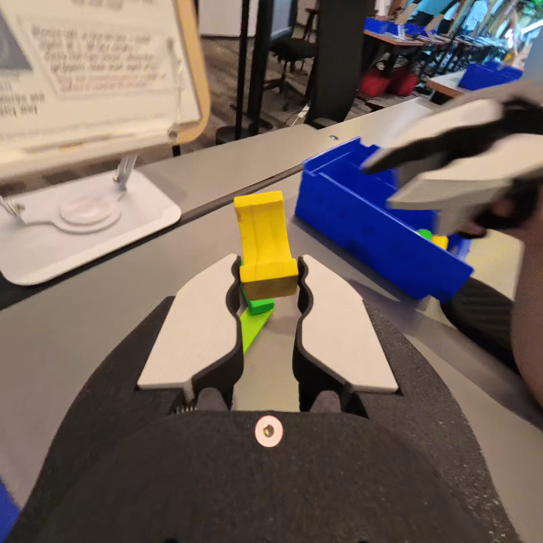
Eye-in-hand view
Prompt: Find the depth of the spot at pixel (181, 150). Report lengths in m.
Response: 1.798 meters

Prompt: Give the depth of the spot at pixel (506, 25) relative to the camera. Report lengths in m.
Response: 4.317 meters

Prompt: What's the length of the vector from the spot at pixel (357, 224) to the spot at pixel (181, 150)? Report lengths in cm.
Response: 188.5 centimeters

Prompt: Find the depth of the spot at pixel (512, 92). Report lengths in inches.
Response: 6.1 inches

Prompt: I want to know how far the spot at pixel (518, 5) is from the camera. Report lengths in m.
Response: 4.263 meters

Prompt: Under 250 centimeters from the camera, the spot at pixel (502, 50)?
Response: nope

